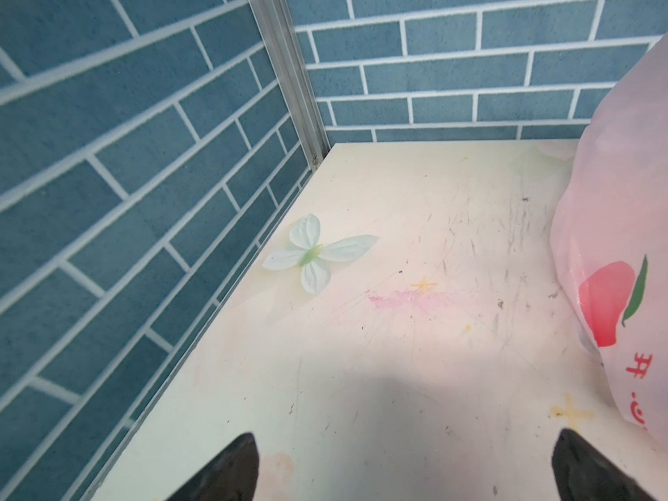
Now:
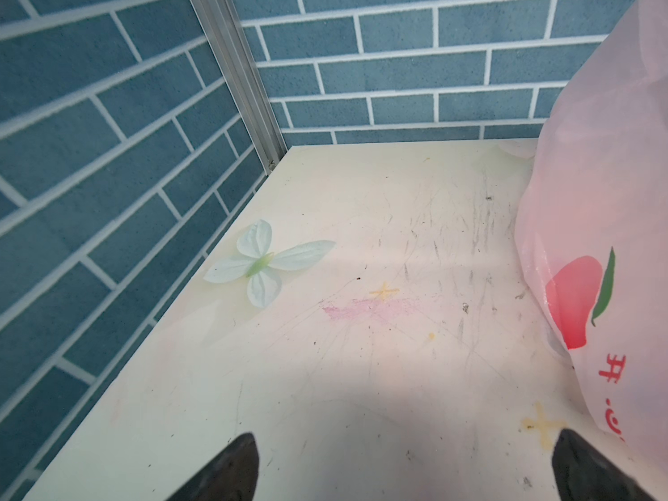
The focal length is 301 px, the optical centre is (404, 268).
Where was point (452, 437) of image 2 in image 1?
[487, 418]
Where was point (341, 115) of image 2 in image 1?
[382, 114]
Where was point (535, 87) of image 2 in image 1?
[576, 88]
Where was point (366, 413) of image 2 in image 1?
[410, 392]
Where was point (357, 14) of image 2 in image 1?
[403, 19]
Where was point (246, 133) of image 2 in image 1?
[294, 130]
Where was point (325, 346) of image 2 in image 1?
[372, 331]
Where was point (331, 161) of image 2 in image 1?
[372, 159]
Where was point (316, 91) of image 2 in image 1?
[360, 91]
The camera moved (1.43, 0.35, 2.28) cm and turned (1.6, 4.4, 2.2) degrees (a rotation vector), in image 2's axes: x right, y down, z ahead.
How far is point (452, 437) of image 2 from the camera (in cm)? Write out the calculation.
In image 1: (487, 418)
Lens distortion: small, but non-square pixels can throw off triangulation
Estimated depth ~ 17.4 cm
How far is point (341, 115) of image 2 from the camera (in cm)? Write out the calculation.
In image 1: (382, 114)
Lens distortion: small, but non-square pixels can throw off triangulation
Estimated depth ~ 43.6 cm
